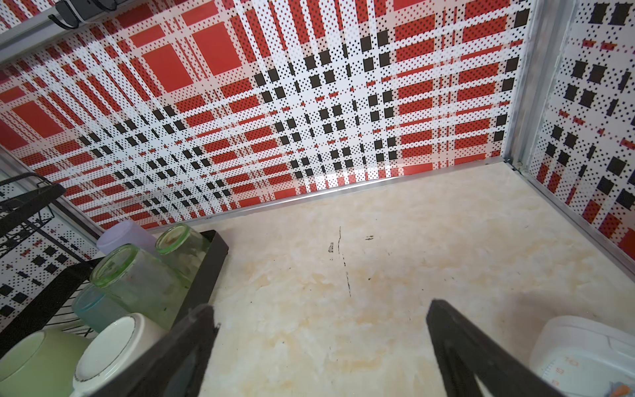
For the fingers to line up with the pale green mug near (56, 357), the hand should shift 32.6 cm left.
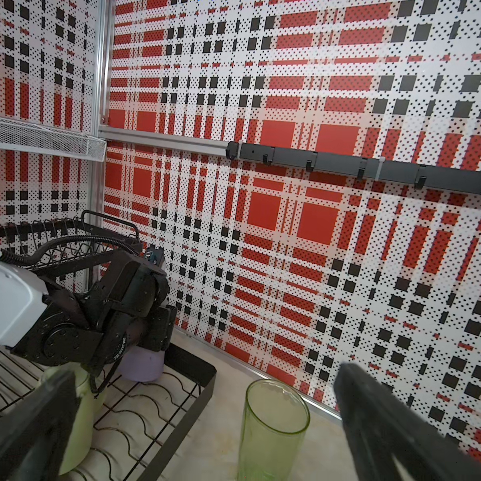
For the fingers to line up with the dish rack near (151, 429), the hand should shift 8.5 cm left.
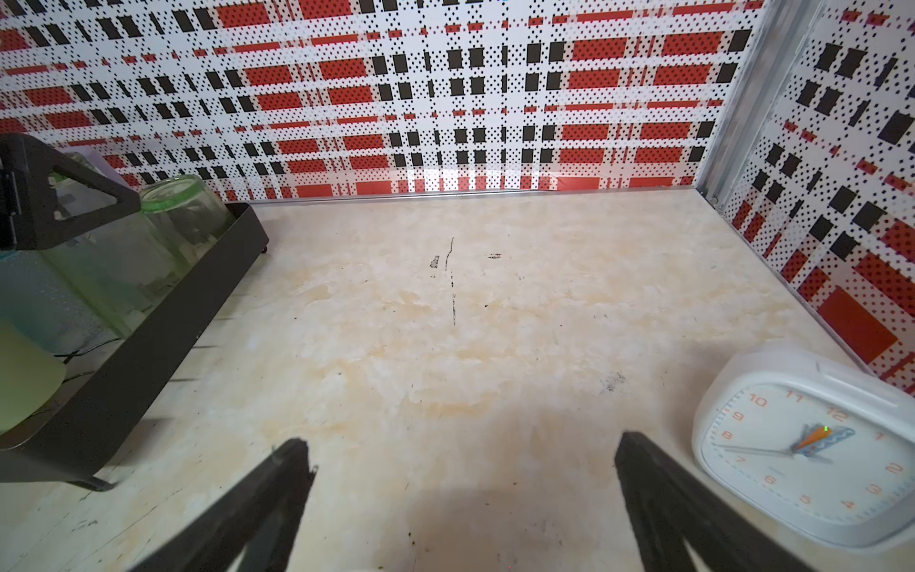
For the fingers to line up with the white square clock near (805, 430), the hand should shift 19.4 cm right.
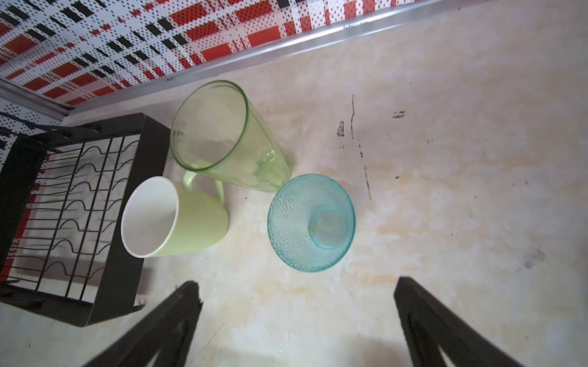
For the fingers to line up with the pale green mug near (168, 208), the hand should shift 17.0 cm left.
